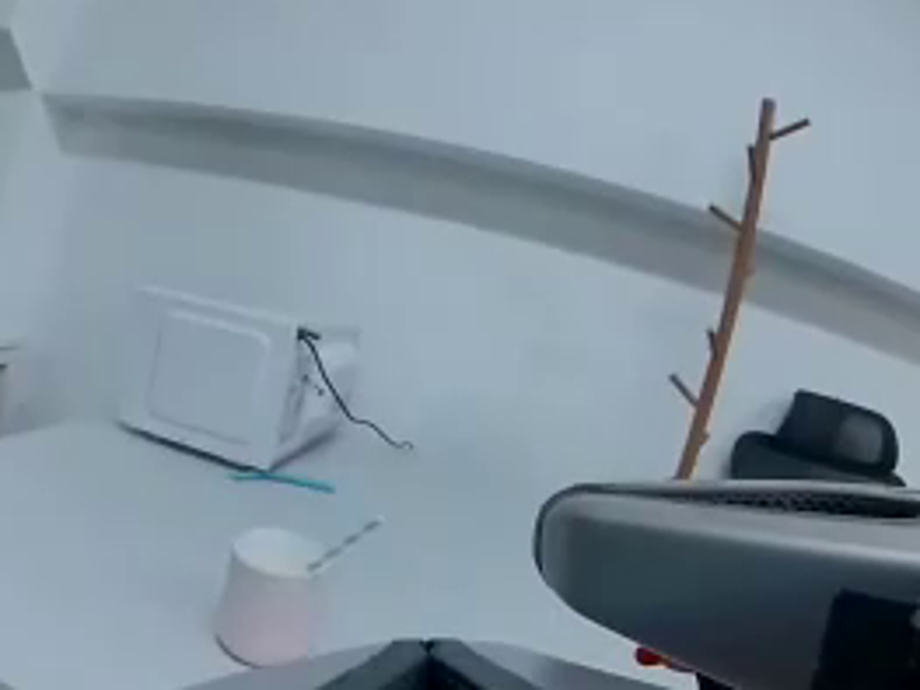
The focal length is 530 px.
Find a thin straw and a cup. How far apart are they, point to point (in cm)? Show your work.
Thin straw: at (341, 534), depth ≈ 69.1 cm
Cup: at (274, 600), depth ≈ 38.0 cm
Offset across the image ≈ 3.5 cm
Depth offset = 69.1 - 38.0 = 31.1 cm
Distance = sqrt(offset across the image^2 + depth offset^2) = sqrt(3.5^2 + 31.1^2) = 31.3 cm
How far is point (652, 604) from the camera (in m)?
0.090
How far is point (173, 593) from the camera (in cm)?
45.1
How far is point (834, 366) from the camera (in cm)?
122.5
